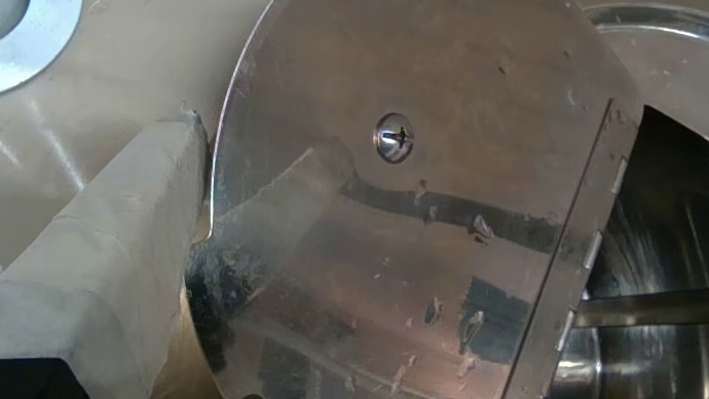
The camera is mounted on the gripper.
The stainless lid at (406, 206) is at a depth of 15.9 centimeters.
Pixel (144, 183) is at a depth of 10.9 centimeters.
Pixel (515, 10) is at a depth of 17.5 centimeters.
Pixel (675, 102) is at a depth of 21.3 centimeters.
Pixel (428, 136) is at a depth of 16.2 centimeters.
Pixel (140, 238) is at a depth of 9.9 centimeters.
